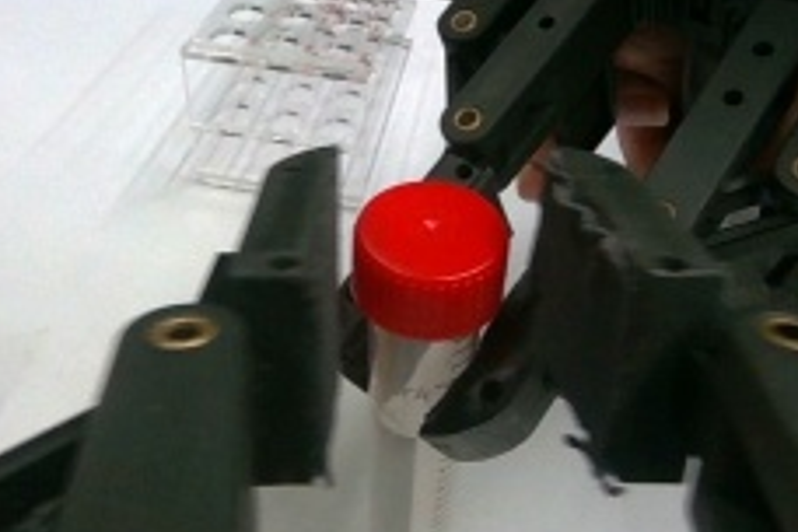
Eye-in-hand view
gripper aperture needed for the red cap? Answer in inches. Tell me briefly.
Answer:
Measured across, the red cap comes to 0.8 inches.
